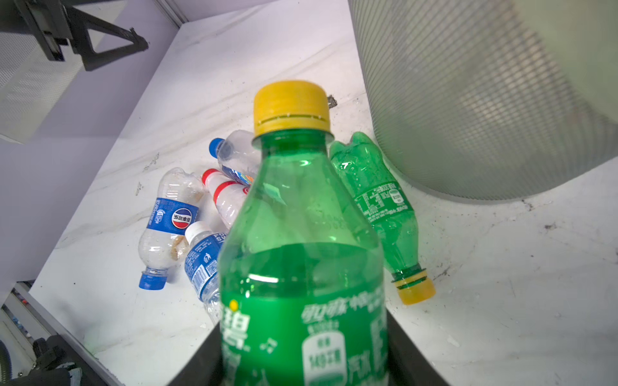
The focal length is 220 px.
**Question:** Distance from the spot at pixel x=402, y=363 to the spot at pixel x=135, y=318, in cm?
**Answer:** Around 39.6 centimeters.

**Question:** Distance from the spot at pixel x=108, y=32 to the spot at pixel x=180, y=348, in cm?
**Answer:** Around 39.1 centimeters.

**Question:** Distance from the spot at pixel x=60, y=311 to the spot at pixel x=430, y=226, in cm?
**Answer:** Around 59.8 centimeters.

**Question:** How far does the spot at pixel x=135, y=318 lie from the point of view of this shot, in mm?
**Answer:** About 315 millimeters from the camera.

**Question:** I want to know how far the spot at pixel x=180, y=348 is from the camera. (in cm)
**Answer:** I'd say 27.5 centimeters.

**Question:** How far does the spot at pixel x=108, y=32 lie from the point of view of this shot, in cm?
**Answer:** 27.9 centimeters, roughly.

